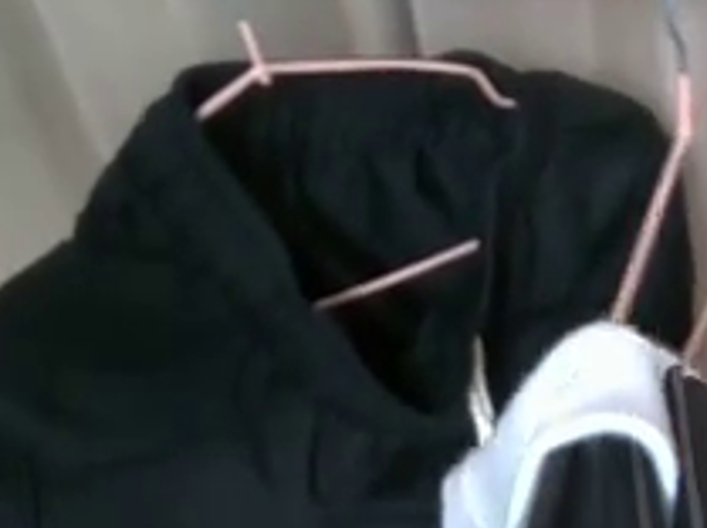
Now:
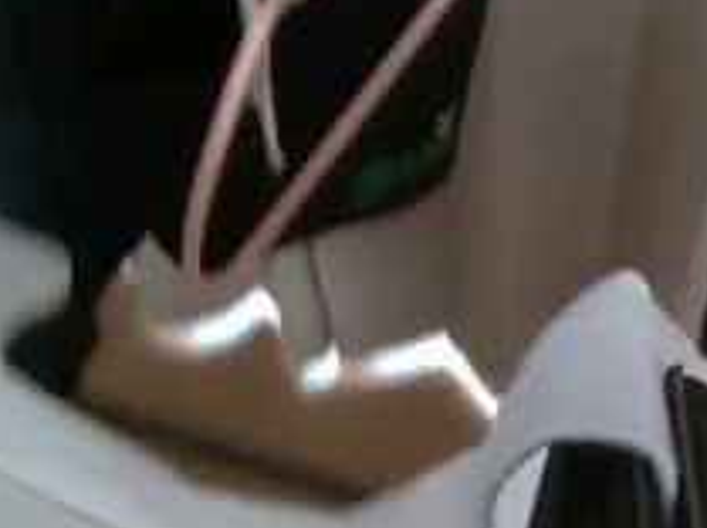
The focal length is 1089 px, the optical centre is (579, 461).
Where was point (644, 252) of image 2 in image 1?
out of view
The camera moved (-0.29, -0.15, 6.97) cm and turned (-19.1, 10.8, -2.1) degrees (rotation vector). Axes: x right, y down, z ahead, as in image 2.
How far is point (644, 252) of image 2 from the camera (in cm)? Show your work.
Same point in image 1: out of view, so can't triangulate
Depth by eye ≈ 106.4 cm
